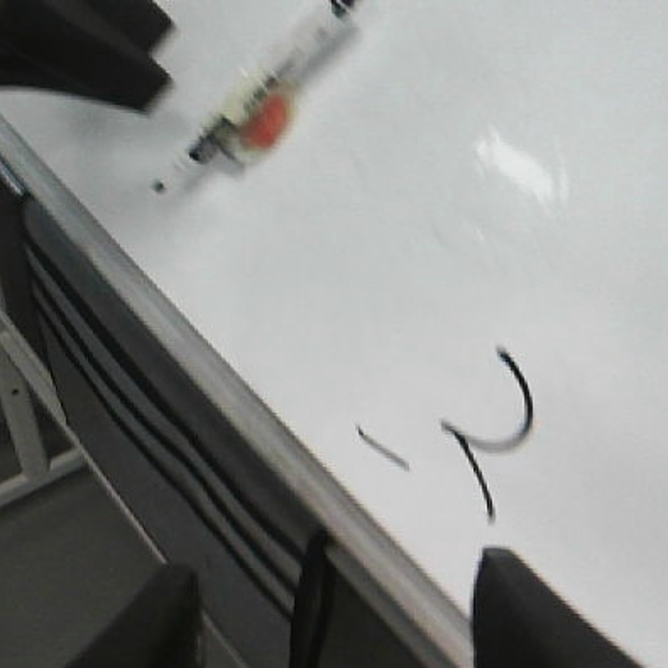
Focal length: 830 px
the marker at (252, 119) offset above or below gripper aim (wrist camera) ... 0.052 m up
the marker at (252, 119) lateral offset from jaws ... 0.039 m left
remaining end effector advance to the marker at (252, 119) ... 0.317 m
